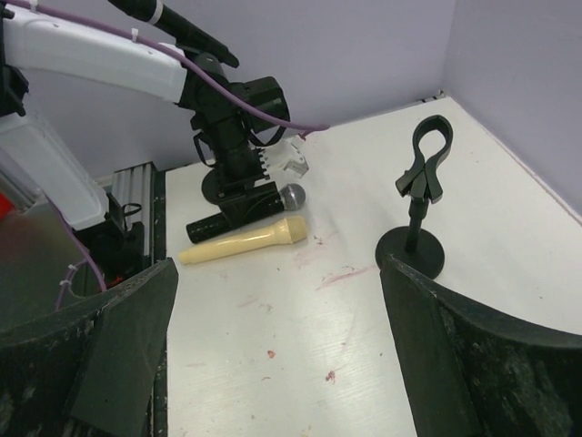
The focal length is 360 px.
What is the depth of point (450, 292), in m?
0.10
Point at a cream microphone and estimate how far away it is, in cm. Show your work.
Position in the image: (289, 229)
Opposite edges: (182, 263), (306, 225)
Size in pixels = √((306 - 182)² + (263 - 225)²) = 130 px
Actual size ≈ 23.1 cm
Depth = focal length · actual size / size in pixels = 360 · 23.1 / 130 = 64.0 cm
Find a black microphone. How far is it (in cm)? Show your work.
Position in the image: (289, 199)
Opposite edges: (188, 232), (305, 192)
Size in pixels = √((305 - 188)² + (232 - 192)²) = 124 px
Actual size ≈ 22.9 cm
Depth = focal length · actual size / size in pixels = 360 · 22.9 / 124 = 66.5 cm
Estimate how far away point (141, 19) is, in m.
0.51
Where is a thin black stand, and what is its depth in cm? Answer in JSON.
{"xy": [413, 245], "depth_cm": 56.7}
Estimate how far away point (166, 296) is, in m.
0.14
